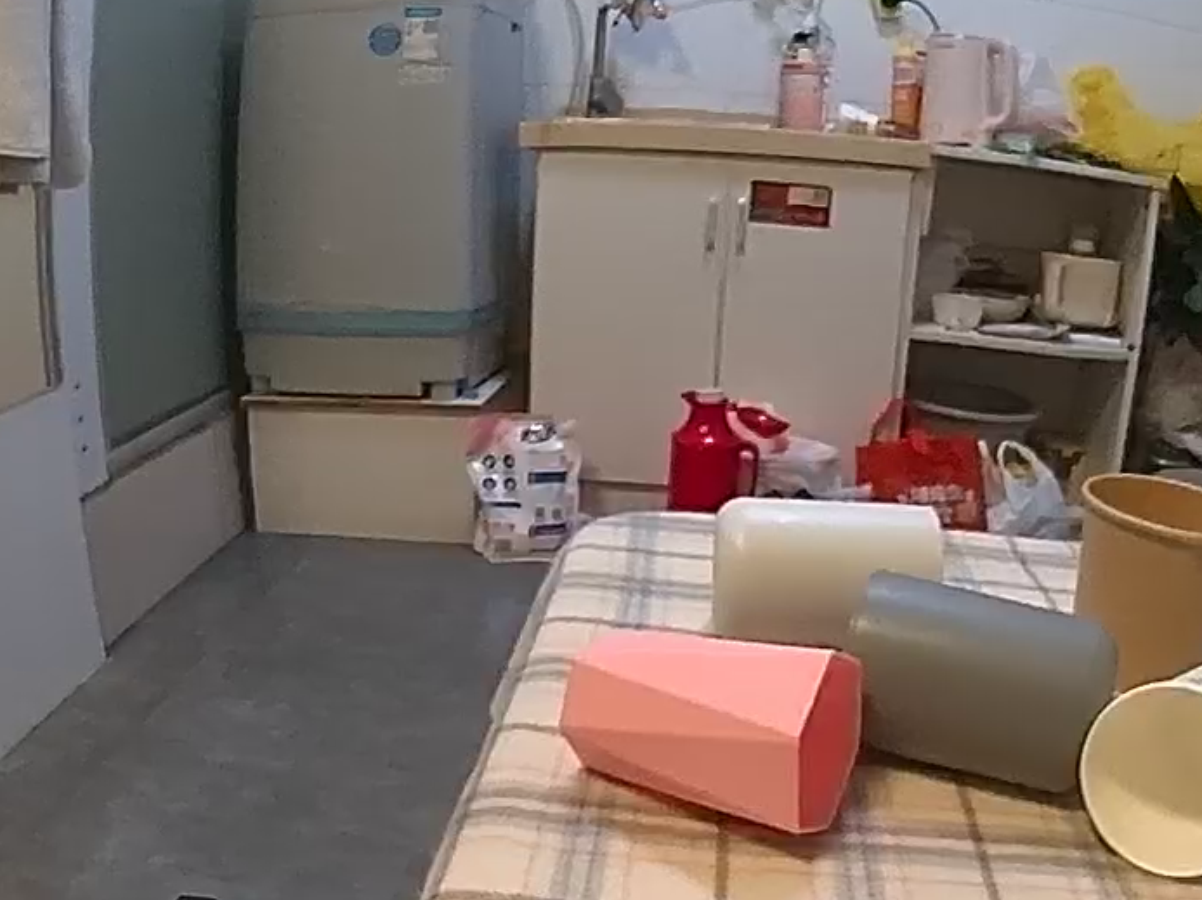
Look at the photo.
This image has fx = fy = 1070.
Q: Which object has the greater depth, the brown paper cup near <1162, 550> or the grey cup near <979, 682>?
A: The brown paper cup
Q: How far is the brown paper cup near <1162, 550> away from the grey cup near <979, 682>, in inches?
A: 5.3 in
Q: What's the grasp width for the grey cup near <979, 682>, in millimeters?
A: 67 mm
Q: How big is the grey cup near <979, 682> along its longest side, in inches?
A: 3.8 in
